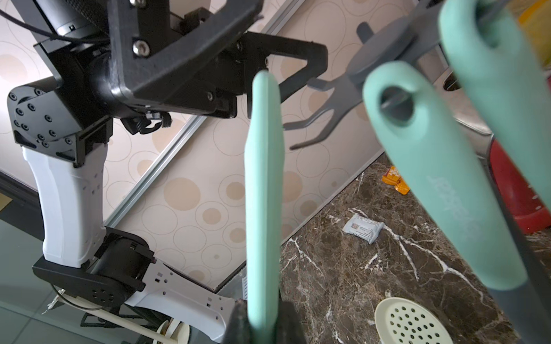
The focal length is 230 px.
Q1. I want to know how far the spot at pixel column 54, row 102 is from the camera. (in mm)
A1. It's 185 mm away.

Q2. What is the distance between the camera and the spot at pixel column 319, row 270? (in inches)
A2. Depth: 22.3 in.

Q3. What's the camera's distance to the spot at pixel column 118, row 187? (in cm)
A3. Roughly 62.9 cm.

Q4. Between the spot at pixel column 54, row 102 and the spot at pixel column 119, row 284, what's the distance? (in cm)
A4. Estimated: 26.4 cm.

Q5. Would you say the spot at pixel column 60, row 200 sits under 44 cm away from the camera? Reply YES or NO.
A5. YES.

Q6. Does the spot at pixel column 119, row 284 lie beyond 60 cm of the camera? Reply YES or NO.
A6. NO.

